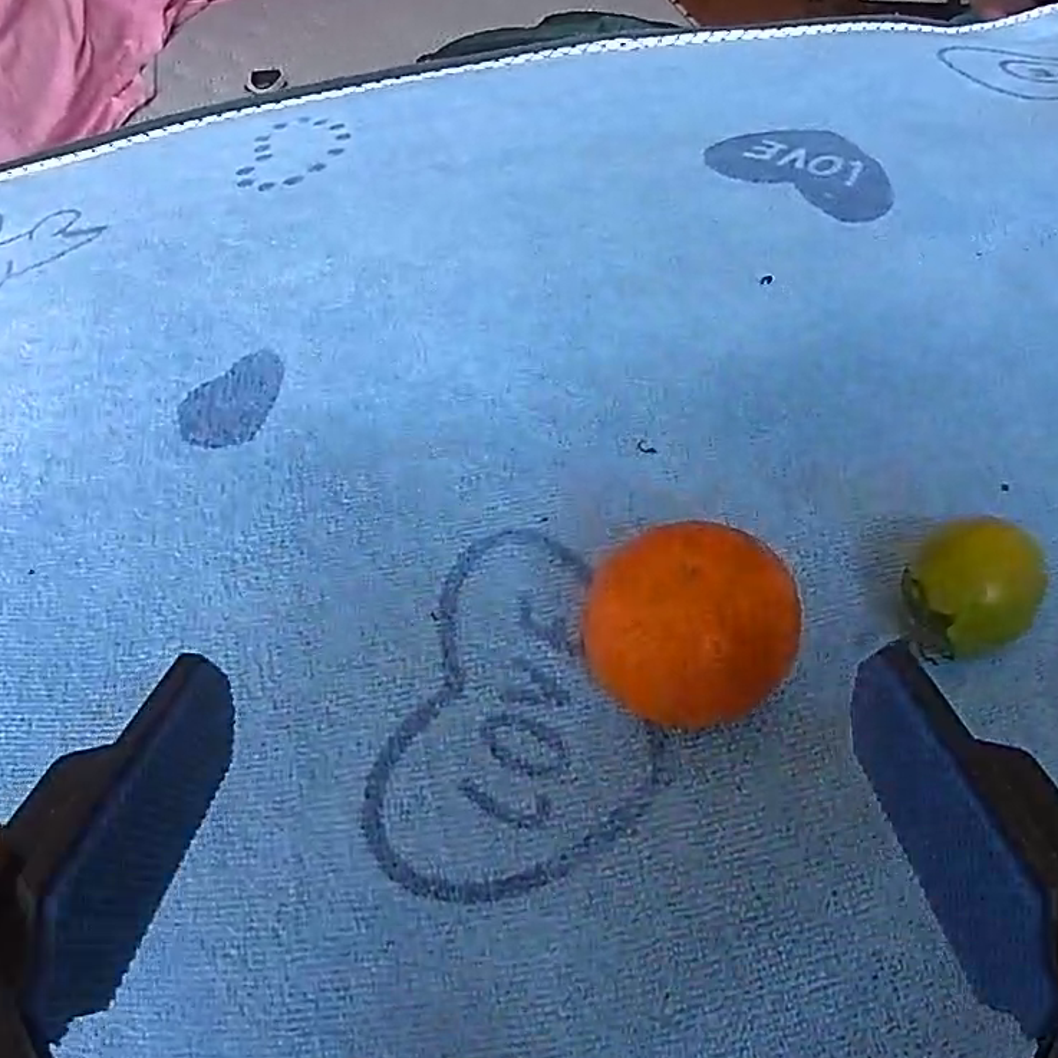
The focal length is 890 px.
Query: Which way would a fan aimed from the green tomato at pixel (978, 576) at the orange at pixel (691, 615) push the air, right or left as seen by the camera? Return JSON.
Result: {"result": "left"}
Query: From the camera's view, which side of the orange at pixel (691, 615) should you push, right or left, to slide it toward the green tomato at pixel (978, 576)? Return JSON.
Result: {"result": "left"}
